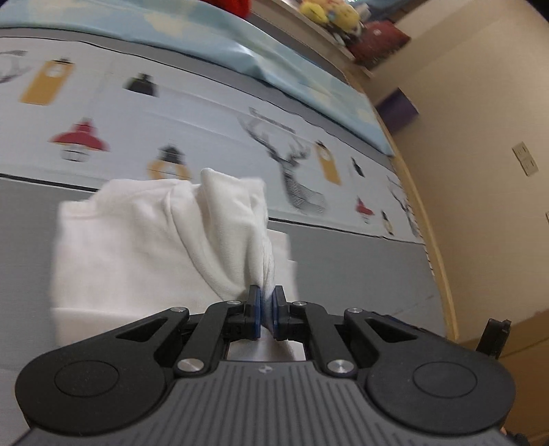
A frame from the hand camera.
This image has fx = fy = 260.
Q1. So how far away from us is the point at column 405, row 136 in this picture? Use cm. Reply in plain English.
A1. The point at column 405, row 136 is at a depth of 129.4 centimetres.

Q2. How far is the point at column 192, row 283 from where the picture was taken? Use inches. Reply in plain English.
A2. From the viewpoint of this photo, the point at column 192, row 283 is 7.6 inches away.

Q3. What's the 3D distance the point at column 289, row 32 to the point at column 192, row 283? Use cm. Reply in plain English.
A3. The Euclidean distance from the point at column 289, row 32 to the point at column 192, row 283 measures 134.0 centimetres.

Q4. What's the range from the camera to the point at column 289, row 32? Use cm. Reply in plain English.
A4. Relative to the camera, the point at column 289, row 32 sits at a depth of 100.8 centimetres.

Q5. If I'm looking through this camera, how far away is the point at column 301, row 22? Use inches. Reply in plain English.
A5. Looking through the camera, the point at column 301, row 22 is about 38.0 inches away.

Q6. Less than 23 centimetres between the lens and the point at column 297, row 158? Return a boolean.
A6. False

